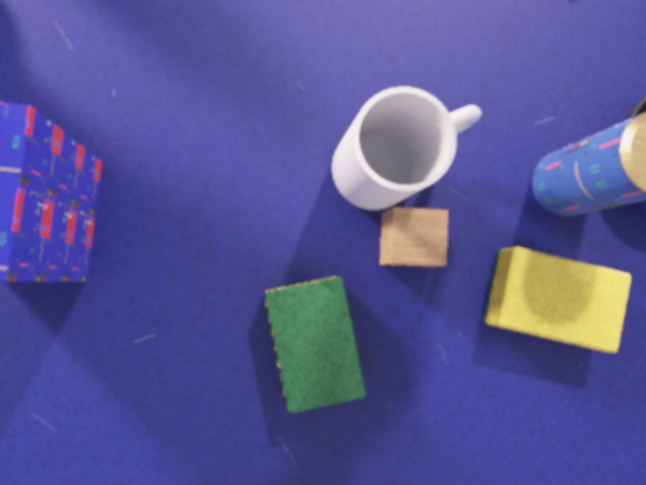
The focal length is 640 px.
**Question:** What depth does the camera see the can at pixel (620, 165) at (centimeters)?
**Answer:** 40.4 centimeters

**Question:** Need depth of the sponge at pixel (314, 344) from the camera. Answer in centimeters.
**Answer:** 46.9 centimeters

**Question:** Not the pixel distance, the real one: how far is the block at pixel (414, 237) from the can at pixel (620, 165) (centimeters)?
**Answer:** 14.4 centimeters

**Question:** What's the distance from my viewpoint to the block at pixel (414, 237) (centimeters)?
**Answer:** 47.6 centimeters

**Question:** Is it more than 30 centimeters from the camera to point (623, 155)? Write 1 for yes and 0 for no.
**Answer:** 1

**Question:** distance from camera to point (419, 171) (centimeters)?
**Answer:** 49.0 centimeters

